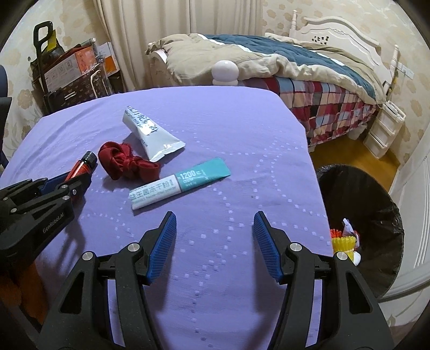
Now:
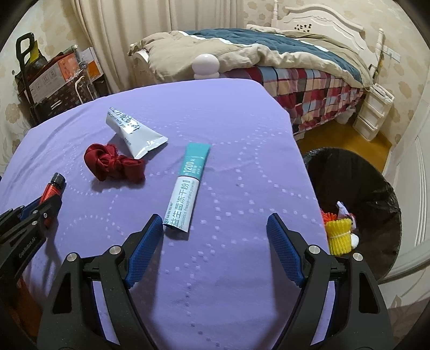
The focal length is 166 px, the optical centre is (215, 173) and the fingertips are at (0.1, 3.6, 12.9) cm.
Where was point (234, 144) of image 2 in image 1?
[251, 155]
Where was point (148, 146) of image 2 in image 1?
[164, 150]
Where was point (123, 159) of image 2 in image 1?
[138, 161]
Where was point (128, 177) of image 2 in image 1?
[143, 178]
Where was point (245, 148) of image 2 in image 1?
[262, 160]
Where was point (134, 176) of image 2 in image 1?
[149, 179]
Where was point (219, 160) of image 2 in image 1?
[236, 170]
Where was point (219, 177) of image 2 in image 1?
[234, 187]
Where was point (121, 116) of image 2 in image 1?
[139, 116]
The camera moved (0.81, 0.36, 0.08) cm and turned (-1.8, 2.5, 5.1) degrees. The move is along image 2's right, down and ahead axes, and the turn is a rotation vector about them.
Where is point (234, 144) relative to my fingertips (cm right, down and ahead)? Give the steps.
Match in image 1: (251, 155)
Lens distortion: small
Corrected for the turn = (251, 155) rotated by (1.8, -2.5, -5.1) degrees = (242, 147)
Shift in x = 242 - 234 = 8 px, too small to triangulate
Depth: about 17.1 cm
Right of the camera = (x - centre x) * depth / focal length = (234 - 215) * 17.1 / 166 = 2.0 cm
Down from the camera = (y - centre y) * depth / focal length = (144 - 173) * 17.1 / 166 = -3.0 cm
From the fingertips = (right, down, depth) - fingertips = (2.0, -3.0, 17.1) - (0.1, 3.6, 12.9) = (1.9, -6.6, 4.2) cm
Between the fingers? no
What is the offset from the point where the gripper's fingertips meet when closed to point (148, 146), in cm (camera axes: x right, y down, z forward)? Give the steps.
Match in image 1: (164, 150)
Lens distortion: small
Corrected for the turn = (164, 150) rotated by (1.8, -2.5, -5.1) degrees = (154, 149)
Shift in x = 154 - 148 = 6 px, too small to triangulate
Depth: about 16.4 cm
Right of the camera: about -7.1 cm
Down from the camera: about -2.8 cm
From the fingertips = (right, down, depth) - fingertips = (-7.1, -2.8, 16.4) - (0.1, 3.6, 12.9) = (-7.2, -6.4, 3.5) cm
Between the fingers? no
